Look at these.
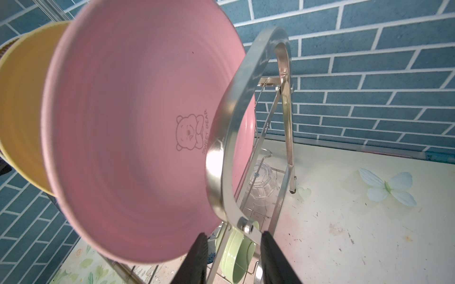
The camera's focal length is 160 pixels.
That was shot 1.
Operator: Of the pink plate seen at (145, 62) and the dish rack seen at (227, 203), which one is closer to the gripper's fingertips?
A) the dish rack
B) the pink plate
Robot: A
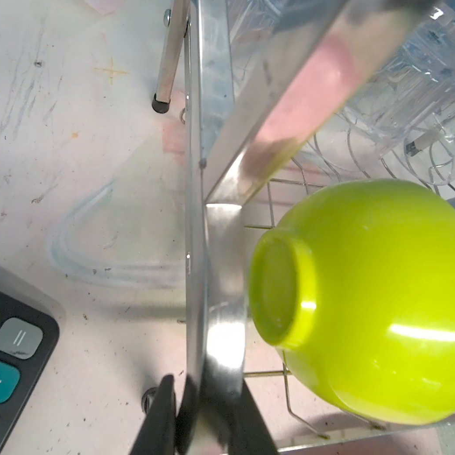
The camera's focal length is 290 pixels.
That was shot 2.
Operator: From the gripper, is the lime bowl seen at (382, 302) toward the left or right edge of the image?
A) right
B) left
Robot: A
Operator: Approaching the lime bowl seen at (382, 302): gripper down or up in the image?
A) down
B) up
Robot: B
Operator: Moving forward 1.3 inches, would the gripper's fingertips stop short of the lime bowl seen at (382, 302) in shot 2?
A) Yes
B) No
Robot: B
